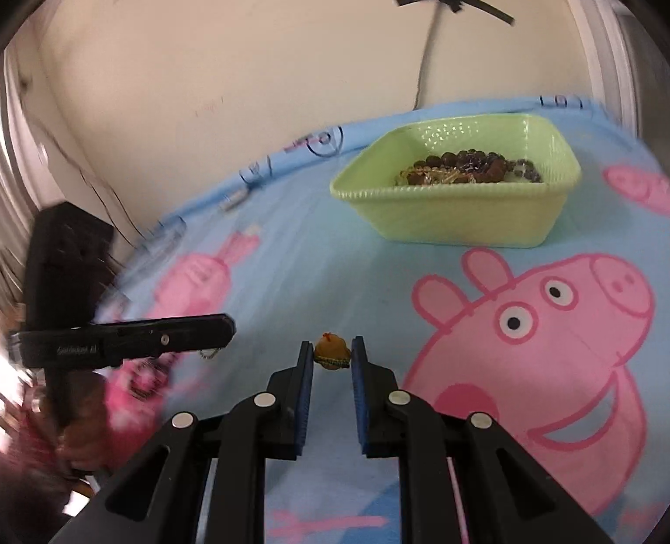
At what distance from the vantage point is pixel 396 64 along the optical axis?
33.3 cm

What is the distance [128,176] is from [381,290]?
0.831m

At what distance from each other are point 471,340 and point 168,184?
75.1 centimetres

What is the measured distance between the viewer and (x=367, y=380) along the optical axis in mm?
86

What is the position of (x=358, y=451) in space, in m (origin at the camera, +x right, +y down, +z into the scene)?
(0.011, 0.082, 0.103)

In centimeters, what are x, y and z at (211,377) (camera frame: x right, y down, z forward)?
(-9.1, 7.7, 17.1)

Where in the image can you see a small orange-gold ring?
(332,353)

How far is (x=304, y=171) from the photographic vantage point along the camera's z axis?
0.440m

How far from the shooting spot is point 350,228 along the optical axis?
240 mm

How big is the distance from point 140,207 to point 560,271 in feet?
3.119

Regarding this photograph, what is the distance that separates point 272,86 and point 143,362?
1.574 ft

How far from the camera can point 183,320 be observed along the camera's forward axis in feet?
0.437

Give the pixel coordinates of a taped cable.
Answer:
[430,42]

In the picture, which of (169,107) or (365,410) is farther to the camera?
(169,107)

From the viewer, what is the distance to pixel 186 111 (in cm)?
44.4

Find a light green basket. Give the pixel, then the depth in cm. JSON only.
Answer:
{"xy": [457, 212], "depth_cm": 13.8}

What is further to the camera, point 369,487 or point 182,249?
point 182,249

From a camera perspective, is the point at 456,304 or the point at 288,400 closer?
the point at 288,400

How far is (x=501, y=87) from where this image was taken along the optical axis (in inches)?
11.95

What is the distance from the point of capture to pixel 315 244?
0.244m
